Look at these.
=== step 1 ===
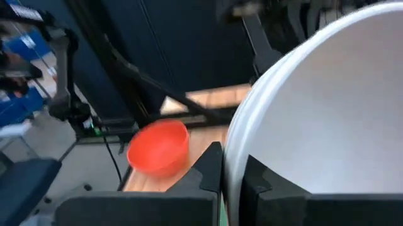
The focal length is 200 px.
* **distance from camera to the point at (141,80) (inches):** 19.6
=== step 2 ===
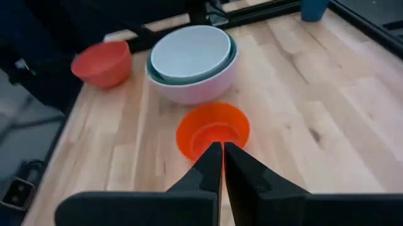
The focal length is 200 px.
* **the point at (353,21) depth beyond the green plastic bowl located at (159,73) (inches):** 5.6
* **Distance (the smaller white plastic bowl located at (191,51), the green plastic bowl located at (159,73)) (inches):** 3.5
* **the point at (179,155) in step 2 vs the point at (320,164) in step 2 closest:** point at (320,164) in step 2
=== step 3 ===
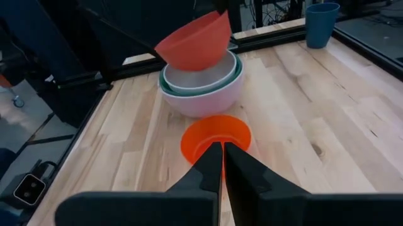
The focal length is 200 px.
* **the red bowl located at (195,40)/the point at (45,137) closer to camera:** red bowl located at (195,40)
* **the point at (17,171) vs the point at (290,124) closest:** point at (290,124)
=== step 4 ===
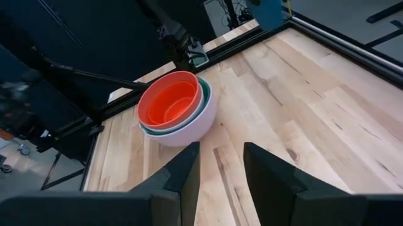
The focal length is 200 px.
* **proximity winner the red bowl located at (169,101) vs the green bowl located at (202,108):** green bowl
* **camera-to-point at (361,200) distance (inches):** 1.5
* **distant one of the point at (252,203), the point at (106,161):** point at (106,161)
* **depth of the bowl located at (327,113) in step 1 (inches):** 5.0
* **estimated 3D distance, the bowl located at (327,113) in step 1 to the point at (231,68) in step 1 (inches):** 48.1
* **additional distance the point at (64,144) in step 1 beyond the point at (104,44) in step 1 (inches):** 80.8
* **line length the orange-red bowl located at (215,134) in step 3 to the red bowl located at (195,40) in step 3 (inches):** 7.0
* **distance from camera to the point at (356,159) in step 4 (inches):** 12.4
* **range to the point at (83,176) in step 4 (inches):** 22.3
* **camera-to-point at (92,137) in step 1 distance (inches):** 27.0
